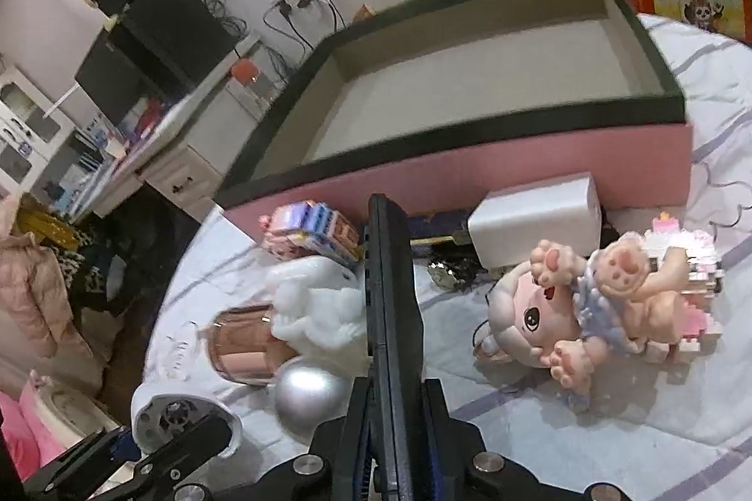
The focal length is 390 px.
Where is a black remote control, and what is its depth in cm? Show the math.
Position in the image: (391, 341)
Endpoints: (371, 419), (425, 417)
Apparent span = sqrt((425 - 371)**2 + (419 - 417)**2) = 54 px
Real span ~ 1.3 cm
Depth = focal length * real span / apparent span = 390 * 1.3 / 54 = 9.4 cm
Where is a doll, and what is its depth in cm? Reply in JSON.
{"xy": [577, 316], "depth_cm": 11.6}
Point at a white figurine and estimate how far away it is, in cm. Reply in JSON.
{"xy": [316, 306], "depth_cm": 16.2}
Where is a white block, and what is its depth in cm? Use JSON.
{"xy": [539, 221], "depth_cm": 13.8}
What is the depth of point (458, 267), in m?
0.18
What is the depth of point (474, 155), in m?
0.16
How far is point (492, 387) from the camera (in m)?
0.15
